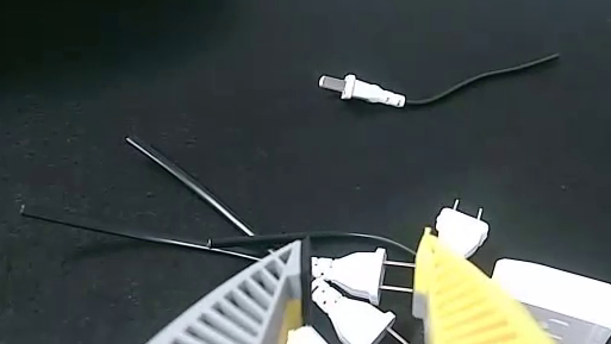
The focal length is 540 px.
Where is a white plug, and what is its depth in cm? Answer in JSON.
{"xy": [461, 231], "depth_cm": 26.3}
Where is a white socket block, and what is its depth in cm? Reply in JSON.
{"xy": [575, 307], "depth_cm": 22.0}
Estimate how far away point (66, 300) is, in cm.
23.7
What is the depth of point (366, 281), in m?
0.243
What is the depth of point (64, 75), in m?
0.335
